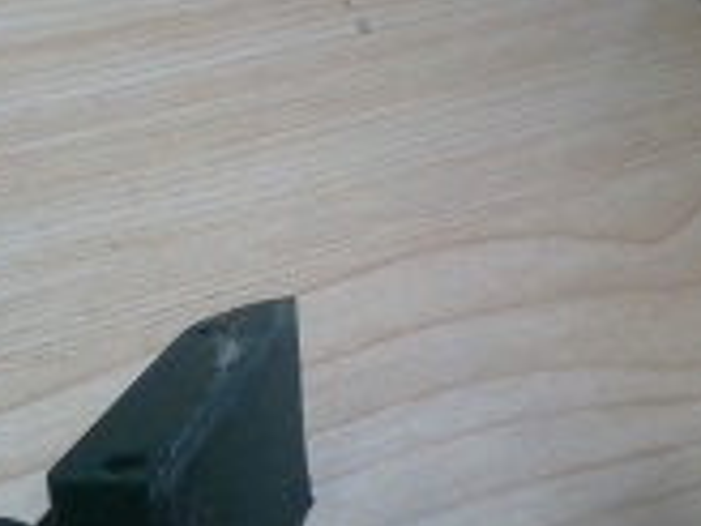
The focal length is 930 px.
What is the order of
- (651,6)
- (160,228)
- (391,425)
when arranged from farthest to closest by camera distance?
(651,6), (160,228), (391,425)

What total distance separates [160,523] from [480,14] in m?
0.14

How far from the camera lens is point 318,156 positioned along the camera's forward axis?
0.17 m

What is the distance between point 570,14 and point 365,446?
0.10 meters

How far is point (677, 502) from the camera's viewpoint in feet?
0.39

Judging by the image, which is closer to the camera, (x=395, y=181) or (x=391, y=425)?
(x=391, y=425)

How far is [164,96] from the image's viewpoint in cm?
17.8

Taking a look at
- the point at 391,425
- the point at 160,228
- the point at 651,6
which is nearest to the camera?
the point at 391,425

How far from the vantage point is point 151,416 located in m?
0.08

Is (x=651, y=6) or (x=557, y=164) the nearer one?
(x=557, y=164)

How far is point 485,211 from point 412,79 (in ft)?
0.12

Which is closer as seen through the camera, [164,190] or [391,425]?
[391,425]

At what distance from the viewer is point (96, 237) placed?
158 millimetres

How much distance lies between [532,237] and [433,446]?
0.04m

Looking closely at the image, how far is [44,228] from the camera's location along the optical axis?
6.31 inches

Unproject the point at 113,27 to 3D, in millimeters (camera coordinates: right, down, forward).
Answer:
(-44, -45, 193)

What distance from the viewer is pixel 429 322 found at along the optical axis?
0.14 metres

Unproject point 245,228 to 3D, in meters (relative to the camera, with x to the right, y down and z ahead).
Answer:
(-0.016, -0.005, 0.156)

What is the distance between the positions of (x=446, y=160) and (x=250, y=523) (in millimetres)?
92

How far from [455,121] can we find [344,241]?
0.108 ft

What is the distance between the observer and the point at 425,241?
0.495 feet

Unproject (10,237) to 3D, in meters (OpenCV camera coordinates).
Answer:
(-0.053, -0.004, 0.160)

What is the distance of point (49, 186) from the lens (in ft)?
0.55
